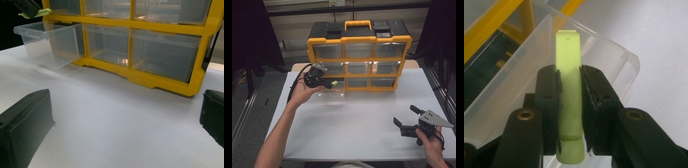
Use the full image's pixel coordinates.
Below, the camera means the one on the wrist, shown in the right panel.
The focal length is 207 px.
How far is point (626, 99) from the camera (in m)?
0.237
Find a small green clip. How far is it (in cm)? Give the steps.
Pixel: (568, 81)
Endpoints: (569, 30), (570, 163)
Apparent span = sqrt((570 - 569)^2 + (163 - 30)^2) = 133 px
True span ≈ 5.7 cm
Distance = focal length * true span / apparent span = 207 * 5.7 / 133 = 8.9 cm
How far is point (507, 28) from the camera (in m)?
0.240
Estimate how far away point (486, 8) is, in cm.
13.7
